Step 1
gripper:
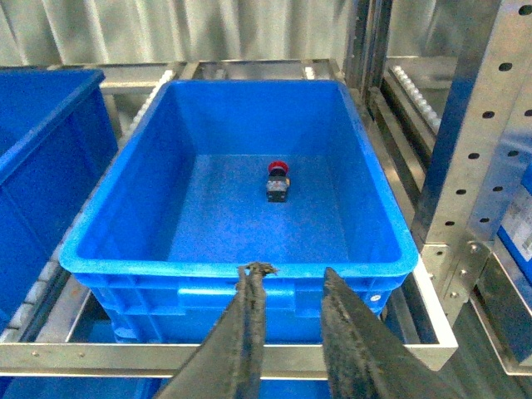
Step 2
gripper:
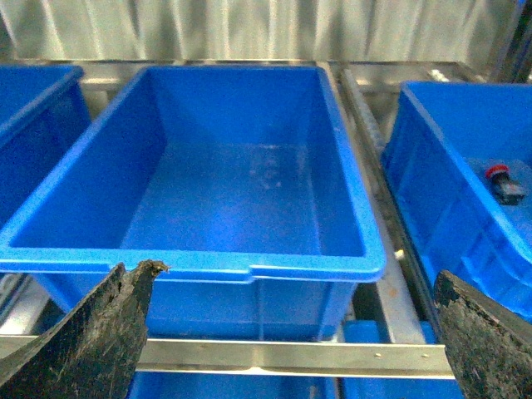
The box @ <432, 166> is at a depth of 0.478m.
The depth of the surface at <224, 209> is 0.600m.
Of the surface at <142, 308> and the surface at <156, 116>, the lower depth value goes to the surface at <142, 308>.
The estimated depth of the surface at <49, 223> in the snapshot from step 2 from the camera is 0.351m.
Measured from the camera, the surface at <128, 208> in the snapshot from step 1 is 0.422m away.
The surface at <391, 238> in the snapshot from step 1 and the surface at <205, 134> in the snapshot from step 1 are 0.482m apart.
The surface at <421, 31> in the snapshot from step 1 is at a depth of 1.083m.
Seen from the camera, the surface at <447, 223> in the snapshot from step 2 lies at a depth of 0.429m.
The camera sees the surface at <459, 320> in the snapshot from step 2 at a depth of 0.085m.
